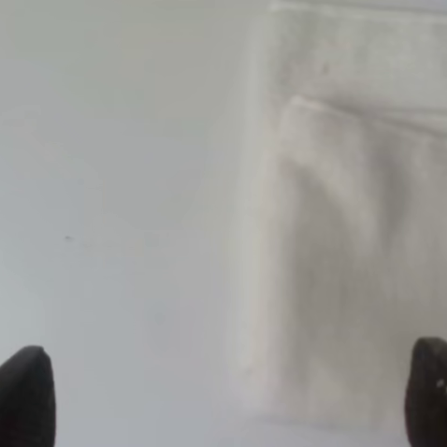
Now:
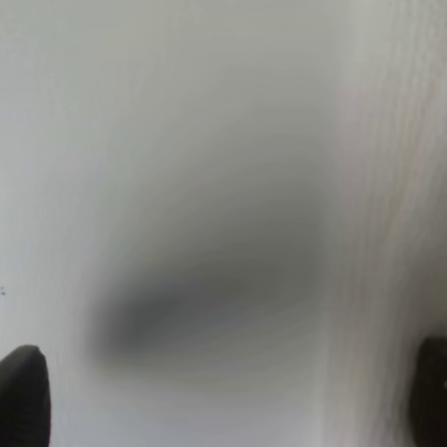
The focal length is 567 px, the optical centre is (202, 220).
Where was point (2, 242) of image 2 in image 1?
[85, 219]
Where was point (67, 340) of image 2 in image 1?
[110, 271]
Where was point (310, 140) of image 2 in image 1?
[232, 174]
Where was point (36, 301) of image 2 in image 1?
[97, 249]
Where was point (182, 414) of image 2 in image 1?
[166, 315]
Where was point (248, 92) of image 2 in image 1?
[205, 153]
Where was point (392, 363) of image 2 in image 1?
[268, 272]
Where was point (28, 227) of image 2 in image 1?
[99, 212]
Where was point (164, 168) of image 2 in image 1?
[166, 186]
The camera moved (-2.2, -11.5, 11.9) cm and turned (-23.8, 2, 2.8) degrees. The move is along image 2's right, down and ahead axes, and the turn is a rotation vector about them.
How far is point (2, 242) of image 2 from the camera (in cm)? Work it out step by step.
Match in image 1: (85, 219)
Lens distortion: small
Without the rotation = (85, 219) rotated by (23.8, -2, -2.8) degrees = (46, -25)
Parallax in y = -25 - 242 = -267 px
Pixels from centre = -25 - 220 = -245 px
Depth = (focal length * move down - pixels from centre * move ahead) / parallax = (567 * (-11.5) - (-245) * 11.9) / (-267) = (-6520.5 - (-2915.5)) / (-267) = -3605 / (-267) = 13.5 cm
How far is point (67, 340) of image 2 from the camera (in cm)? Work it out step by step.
Match in image 1: (110, 271)
Lens distortion: small
Without the rotation = (110, 271) rotated by (23.8, -2, -2.8) degrees = (81, 34)
Parallax in y = 34 - 340 = -306 px
Pixels from centre = 34 - 220 = -186 px
Depth = (focal length * move down - pixels from centre * move ahead) / parallax = (567 * (-11.5) - (-186) * 11.9) / (-306) = (-6520.5 - (-2213.4)) / (-306) = -4307.1 / (-306) = 14.1 cm
